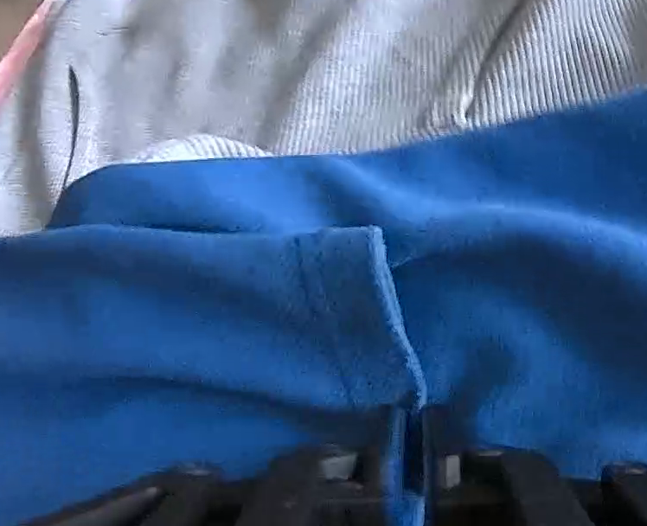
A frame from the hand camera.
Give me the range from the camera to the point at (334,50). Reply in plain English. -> Looking through the camera, the point at (334,50) is about 267 mm away.
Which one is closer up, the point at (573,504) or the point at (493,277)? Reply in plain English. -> Between the point at (573,504) and the point at (493,277), the one more in the foreground is the point at (573,504).
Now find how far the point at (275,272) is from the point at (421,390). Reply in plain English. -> The Euclidean distance from the point at (421,390) to the point at (275,272) measures 42 mm.
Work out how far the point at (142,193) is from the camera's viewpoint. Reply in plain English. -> The point at (142,193) appears at a camera distance of 191 mm.
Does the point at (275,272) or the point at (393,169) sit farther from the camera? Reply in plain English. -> Of the point at (275,272) and the point at (393,169), the more distant from the viewpoint is the point at (393,169).
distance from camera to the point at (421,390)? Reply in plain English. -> The point at (421,390) has a depth from the camera of 136 mm.
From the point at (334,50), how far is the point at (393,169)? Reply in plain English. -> Between the point at (334,50) and the point at (393,169), the distance is 119 mm.
